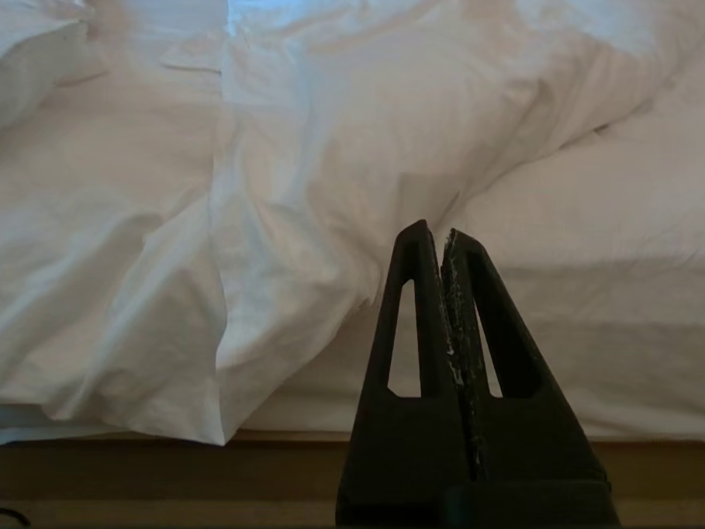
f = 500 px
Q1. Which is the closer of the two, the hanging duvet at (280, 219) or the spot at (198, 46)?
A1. The hanging duvet at (280, 219).

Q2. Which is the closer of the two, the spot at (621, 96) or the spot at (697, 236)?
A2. The spot at (697, 236).

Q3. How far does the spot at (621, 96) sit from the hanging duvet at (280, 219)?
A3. Roughly 16.0 inches.

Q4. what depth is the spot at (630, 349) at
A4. Roughly 17.0 inches.

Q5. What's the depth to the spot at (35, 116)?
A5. Roughly 18.3 inches.

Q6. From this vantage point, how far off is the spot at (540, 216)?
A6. Roughly 16.6 inches.

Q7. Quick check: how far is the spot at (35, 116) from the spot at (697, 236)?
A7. Roughly 22.8 inches.

